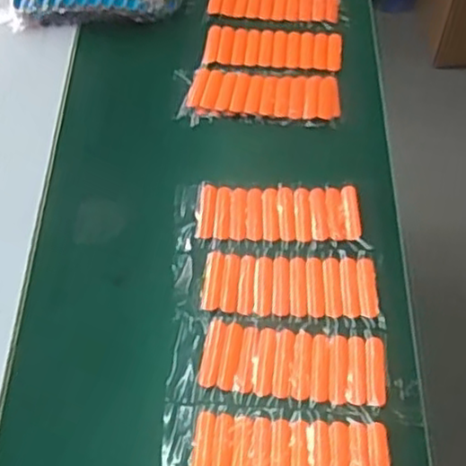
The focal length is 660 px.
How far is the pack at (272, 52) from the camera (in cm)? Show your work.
Edge pixels: (203, 46), (342, 55)
Actual size ~ 16.2 cm
Apparent size = sqrt((342 - 203)**2 + (55 - 46)**2) = 139 px
Depth = focal length * actual size / apparent size = 660 * 16.2 / 139 = 76.9 cm
